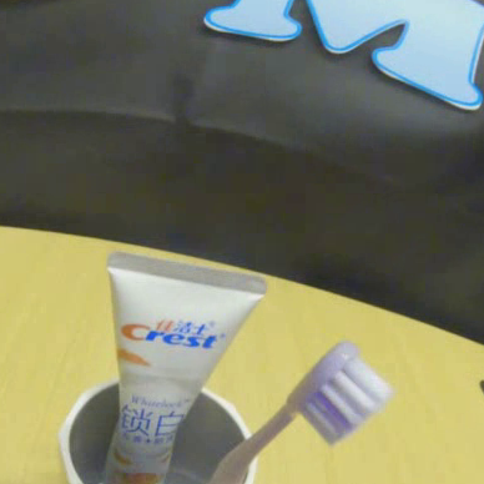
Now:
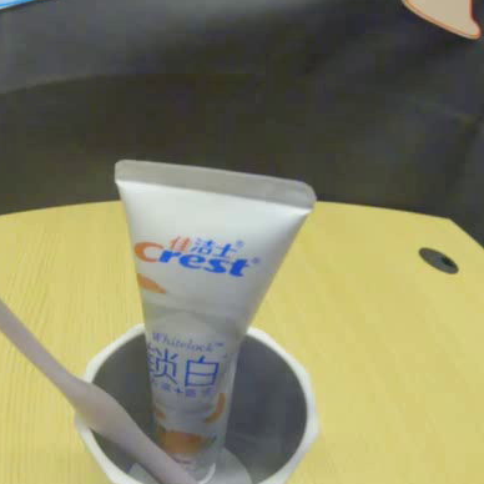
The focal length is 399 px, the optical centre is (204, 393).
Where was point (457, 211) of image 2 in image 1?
out of view
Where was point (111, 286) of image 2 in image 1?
[260, 360]
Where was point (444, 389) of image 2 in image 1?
out of view
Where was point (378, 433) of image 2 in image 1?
out of view
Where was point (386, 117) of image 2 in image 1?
[482, 252]
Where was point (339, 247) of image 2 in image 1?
[423, 363]
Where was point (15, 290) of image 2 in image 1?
hidden
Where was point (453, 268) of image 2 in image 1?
out of view
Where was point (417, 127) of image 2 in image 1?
out of view
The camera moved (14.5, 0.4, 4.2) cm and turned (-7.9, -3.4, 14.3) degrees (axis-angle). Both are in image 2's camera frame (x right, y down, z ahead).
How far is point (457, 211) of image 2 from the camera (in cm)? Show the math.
Match in image 1: out of view, so can't triangulate
Depth ≈ 53.3 cm
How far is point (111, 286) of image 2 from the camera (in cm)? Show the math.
Match in image 1: (260, 360)
Lens distortion: too large to triangulate
Depth ≈ 34.1 cm
